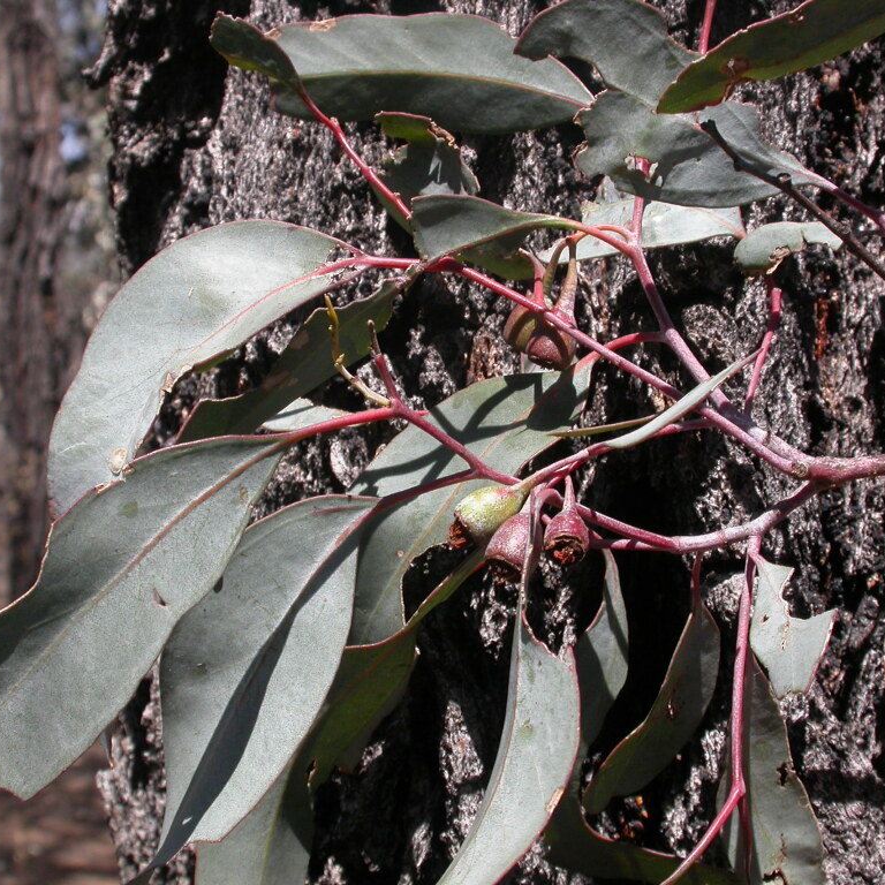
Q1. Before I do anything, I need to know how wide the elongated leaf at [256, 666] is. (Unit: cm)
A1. Something like 2.7 centimetres.

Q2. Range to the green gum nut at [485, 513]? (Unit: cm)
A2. 23.0 centimetres, roughly.

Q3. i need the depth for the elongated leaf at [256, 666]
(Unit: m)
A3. Maybe 0.246 metres.

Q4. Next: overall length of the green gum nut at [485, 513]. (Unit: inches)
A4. 0.5 inches end to end.

